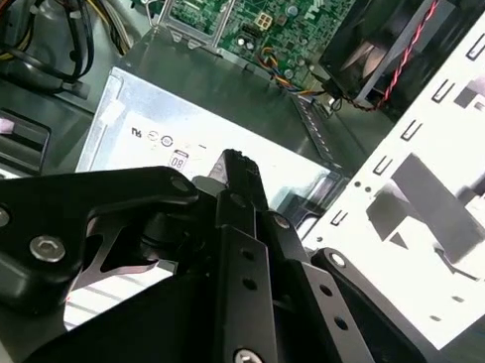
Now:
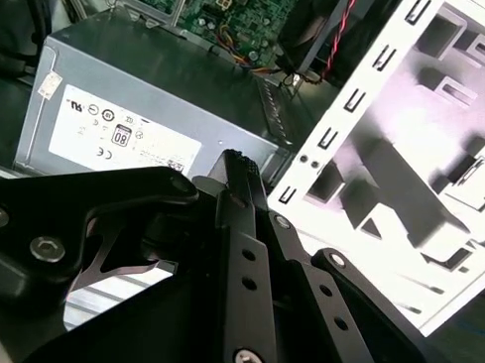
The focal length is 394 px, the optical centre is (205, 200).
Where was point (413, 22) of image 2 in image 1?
[473, 58]
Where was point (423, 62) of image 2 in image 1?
hidden
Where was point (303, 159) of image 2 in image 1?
[357, 184]
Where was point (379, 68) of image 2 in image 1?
[437, 101]
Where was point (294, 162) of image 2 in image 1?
[347, 187]
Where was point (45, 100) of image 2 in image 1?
[106, 127]
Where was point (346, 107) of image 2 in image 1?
[402, 137]
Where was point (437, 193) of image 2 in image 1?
[465, 206]
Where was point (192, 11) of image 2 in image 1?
[231, 31]
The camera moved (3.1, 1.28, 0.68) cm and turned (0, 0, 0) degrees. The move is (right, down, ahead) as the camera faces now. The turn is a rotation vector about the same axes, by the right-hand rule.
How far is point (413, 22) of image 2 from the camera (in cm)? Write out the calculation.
Same point in image 1: (473, 58)
Lens distortion: small
With the camera's turn undone = (473, 58) rotated by (0, 0, 0) degrees = (473, 58)
Disparity in x = 473 - 413 = 60 px
Pixels from centre = 473 - 205 = 268 px
Depth = (focal length · move right - pixels from centre · move ahead) / disparity = (394 · 3.1 - 268 · 0.68) / 60 = (1221.4 - 182.24) / 60 = 1039.16 / 60 = 17.3 cm
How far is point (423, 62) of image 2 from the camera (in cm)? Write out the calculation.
Same point in image 1: hidden, so can't triangulate
Depth by eye ≈ 33.5 cm
